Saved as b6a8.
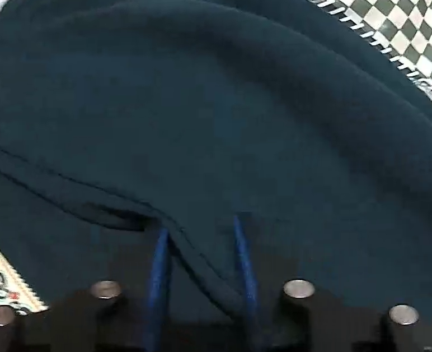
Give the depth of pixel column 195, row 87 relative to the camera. 159 mm
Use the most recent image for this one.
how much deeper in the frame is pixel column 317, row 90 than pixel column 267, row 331 70 mm
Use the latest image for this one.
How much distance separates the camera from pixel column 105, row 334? 68 mm
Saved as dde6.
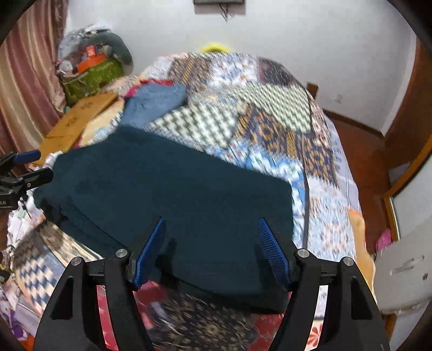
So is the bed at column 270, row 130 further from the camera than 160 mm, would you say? yes
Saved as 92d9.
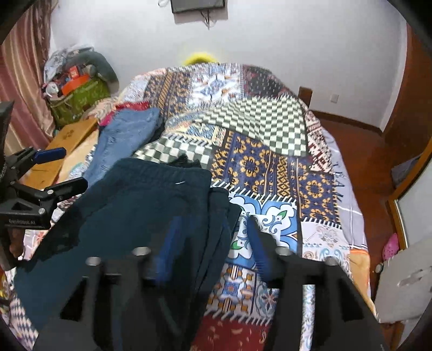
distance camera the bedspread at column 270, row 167 334 mm
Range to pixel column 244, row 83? 508 mm
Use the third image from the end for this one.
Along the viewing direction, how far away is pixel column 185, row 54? 168 mm
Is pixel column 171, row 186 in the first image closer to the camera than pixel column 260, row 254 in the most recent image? no
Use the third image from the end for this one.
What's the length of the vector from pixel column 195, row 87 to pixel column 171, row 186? 53 mm
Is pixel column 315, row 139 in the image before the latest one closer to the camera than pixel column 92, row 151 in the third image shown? yes
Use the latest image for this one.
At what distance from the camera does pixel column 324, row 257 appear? 196 mm
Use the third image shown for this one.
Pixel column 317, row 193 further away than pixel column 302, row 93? no
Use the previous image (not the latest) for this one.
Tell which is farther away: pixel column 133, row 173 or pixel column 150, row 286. pixel column 133, row 173
